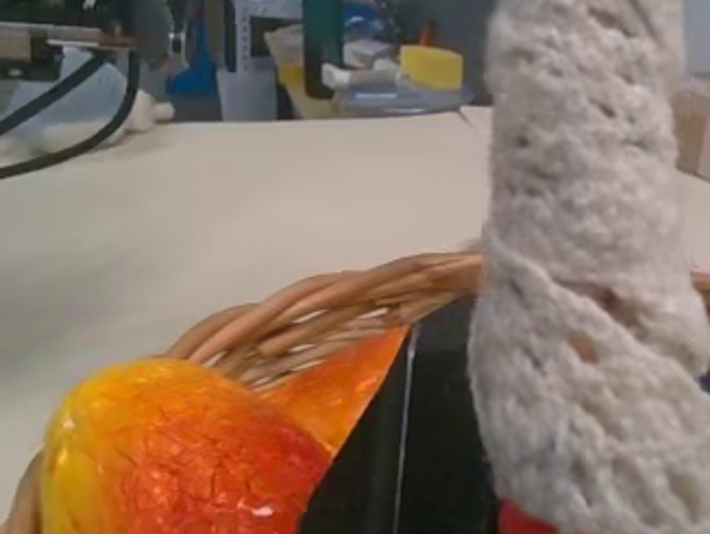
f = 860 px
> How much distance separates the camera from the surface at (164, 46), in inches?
The surface at (164, 46) appears at a camera distance of 10.1 inches.
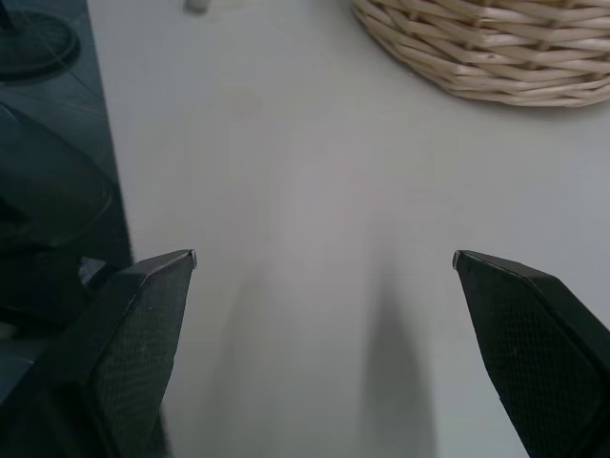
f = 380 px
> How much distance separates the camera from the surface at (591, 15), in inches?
The surface at (591, 15) appears at a camera distance of 6.1 inches.
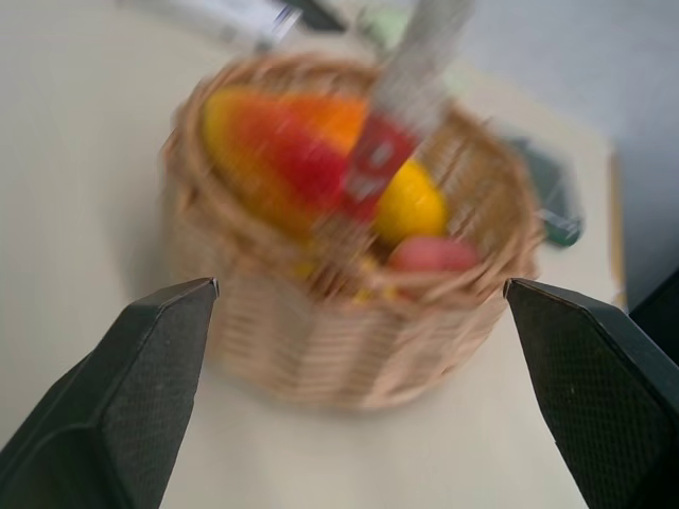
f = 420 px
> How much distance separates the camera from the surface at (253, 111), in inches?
The surface at (253, 111) appears at a camera distance of 7.4 inches.
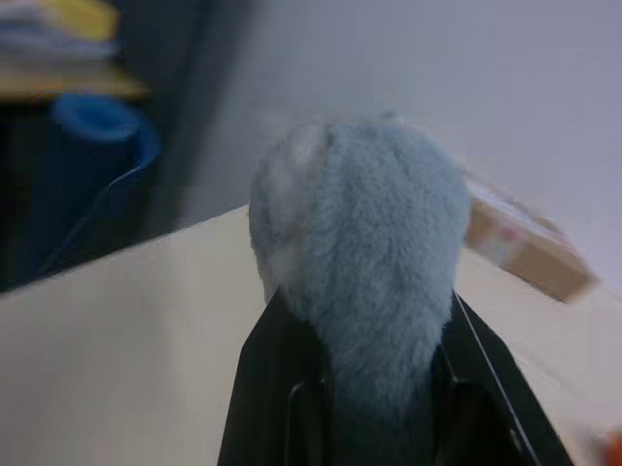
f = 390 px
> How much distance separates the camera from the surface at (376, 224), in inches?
The surface at (376, 224) appears at a camera distance of 2.5 inches.
